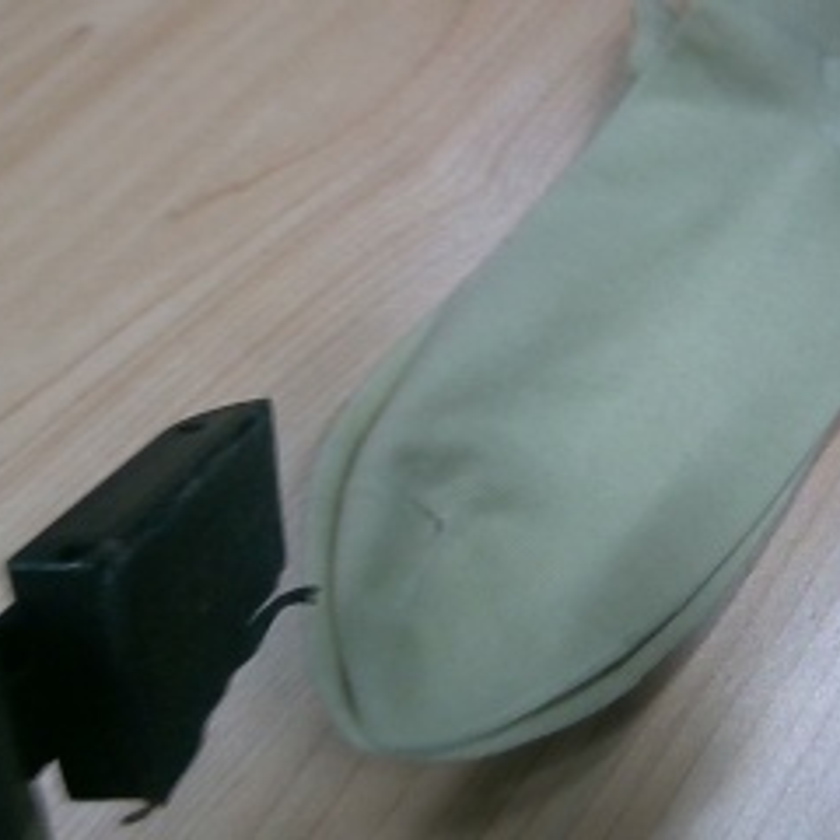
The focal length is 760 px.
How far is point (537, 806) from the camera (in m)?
0.129
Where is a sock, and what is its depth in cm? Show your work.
Pixel: (568, 446)
Opposite edges: (502, 247), (785, 497)
Apparent size = sqrt((785 - 502)**2 + (497 - 247)**2) = 378 px
Actual size ~ 7.8 cm
Depth = focal length * actual size / apparent size = 760 * 7.8 / 378 = 15.7 cm
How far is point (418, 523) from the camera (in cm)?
13.3
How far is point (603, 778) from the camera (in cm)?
13.1
